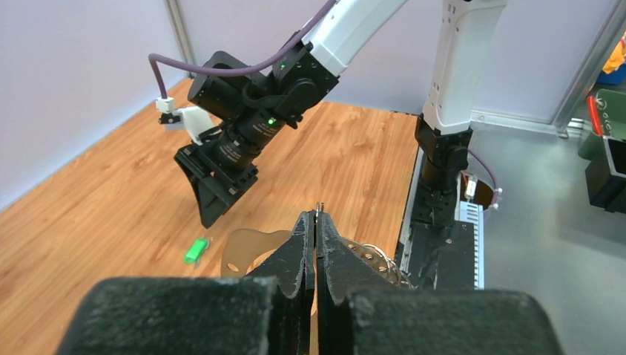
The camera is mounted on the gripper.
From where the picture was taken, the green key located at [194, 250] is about 51.7 cm away.
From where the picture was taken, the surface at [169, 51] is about 93.1 cm away.
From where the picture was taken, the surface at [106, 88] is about 77.1 cm away.
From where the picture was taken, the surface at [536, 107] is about 73.6 cm away.
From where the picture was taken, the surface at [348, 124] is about 77.1 cm away.
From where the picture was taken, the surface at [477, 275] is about 46.7 cm away.
